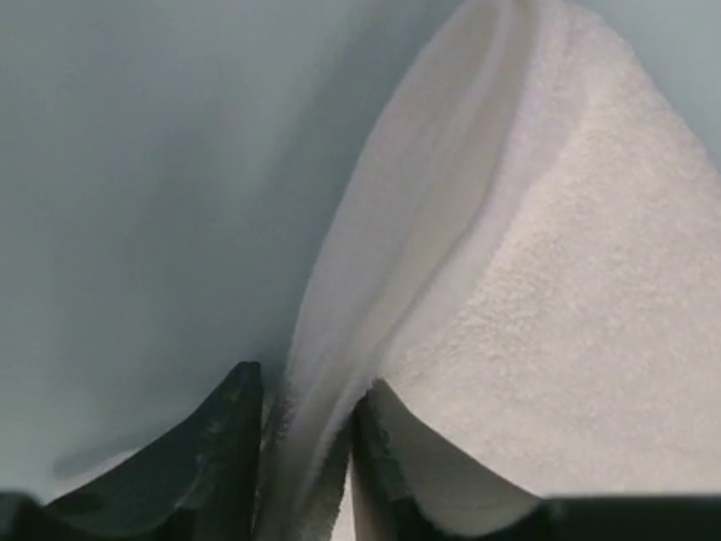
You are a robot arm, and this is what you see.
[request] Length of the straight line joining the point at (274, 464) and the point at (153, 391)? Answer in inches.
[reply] Just about 1.3 in.
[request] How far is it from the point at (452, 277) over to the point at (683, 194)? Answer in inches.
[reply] They're about 2.2 in apart.
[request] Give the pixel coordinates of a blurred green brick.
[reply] I can't spot any blurred green brick.
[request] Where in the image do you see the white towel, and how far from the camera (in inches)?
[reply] (614, 311), 6.0 in
